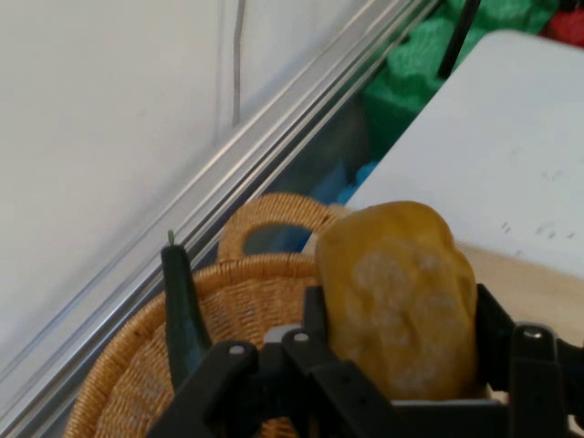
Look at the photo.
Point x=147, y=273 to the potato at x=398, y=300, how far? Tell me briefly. Straight line: 43.1 cm.
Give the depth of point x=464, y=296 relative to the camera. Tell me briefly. Estimated at 16.1 cm.
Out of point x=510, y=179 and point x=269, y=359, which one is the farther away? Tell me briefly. Point x=510, y=179, I'd say.
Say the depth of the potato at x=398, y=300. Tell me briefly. Estimated at 15.6 cm.
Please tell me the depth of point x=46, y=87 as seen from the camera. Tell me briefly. Looks like 45.3 cm.
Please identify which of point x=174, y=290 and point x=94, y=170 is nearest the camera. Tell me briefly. Looks like point x=174, y=290.
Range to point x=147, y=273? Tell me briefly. 54.9 cm from the camera.
